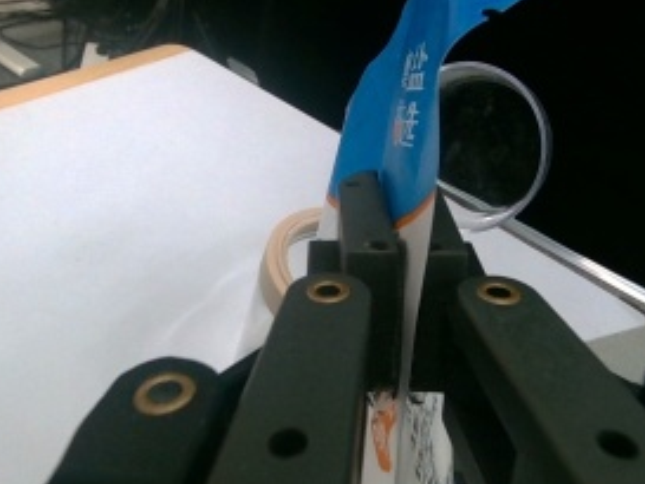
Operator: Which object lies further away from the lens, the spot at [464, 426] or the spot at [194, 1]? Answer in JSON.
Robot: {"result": "spot at [194, 1]"}
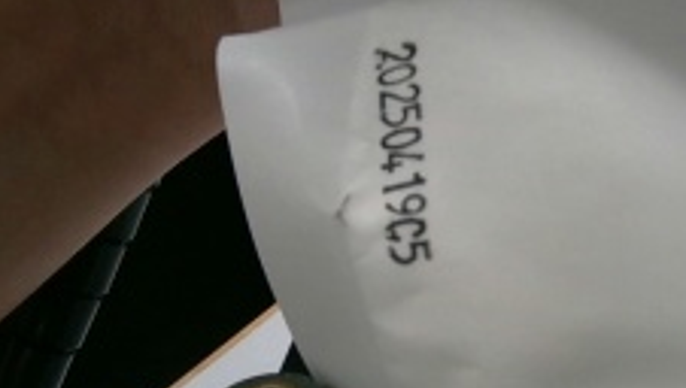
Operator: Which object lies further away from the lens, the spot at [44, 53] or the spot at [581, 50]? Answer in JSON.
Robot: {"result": "spot at [44, 53]"}
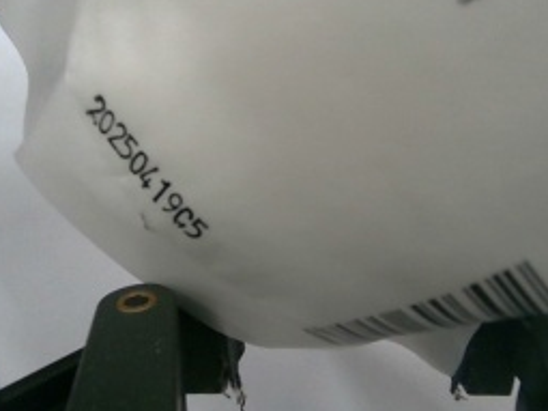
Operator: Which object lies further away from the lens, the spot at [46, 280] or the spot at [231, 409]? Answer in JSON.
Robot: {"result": "spot at [46, 280]"}
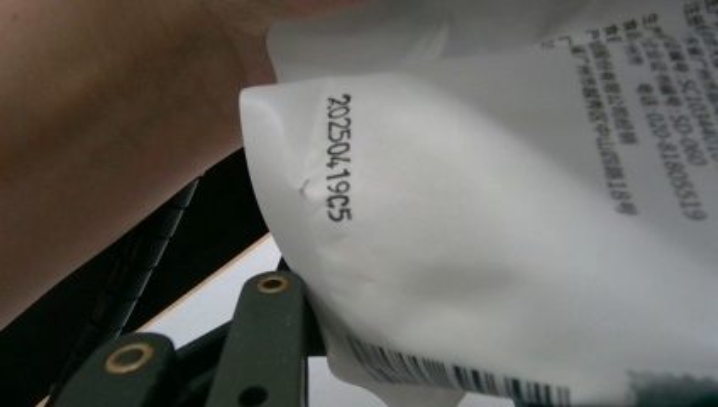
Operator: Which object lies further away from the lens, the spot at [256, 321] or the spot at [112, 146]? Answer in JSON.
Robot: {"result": "spot at [112, 146]"}
